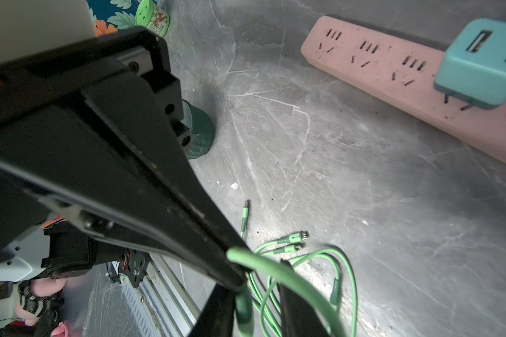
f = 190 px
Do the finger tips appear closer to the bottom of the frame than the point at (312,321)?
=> no
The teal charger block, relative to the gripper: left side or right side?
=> right
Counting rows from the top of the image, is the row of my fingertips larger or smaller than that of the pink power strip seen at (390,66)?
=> larger
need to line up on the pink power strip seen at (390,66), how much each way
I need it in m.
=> 0.123 right and 0.081 up
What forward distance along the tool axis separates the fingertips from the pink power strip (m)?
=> 0.130
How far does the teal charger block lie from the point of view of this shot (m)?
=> 0.114
